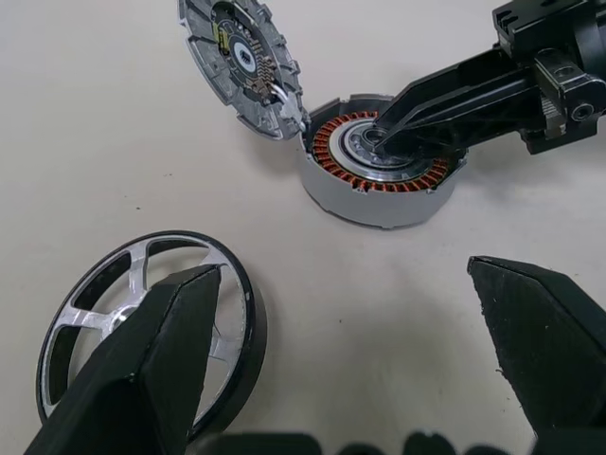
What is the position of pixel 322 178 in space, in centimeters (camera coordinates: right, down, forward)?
(0.9, -2.5, 18.0)

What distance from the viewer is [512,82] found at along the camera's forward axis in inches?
6.02

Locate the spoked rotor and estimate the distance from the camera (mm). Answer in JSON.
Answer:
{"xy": [138, 269], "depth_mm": 141}

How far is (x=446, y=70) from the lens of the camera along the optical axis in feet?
0.57

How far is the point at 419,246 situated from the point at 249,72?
0.12m

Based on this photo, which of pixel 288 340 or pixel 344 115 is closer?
pixel 288 340

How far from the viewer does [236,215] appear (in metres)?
0.19

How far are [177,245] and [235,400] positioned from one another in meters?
0.07

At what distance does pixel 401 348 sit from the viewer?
0.478 feet

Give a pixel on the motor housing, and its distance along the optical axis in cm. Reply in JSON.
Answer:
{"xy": [383, 161], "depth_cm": 18.2}

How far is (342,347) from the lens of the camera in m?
0.15

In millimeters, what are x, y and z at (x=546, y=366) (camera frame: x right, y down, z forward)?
(48, 26, 72)

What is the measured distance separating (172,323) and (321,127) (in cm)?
15.9

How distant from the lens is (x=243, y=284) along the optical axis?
0.13 m

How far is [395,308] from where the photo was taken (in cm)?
15.7

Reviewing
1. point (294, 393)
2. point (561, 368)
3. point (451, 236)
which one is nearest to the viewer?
point (561, 368)

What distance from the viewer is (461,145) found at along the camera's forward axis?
6.76 inches

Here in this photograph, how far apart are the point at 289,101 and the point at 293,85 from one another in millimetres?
13

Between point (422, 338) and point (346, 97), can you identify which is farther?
point (346, 97)
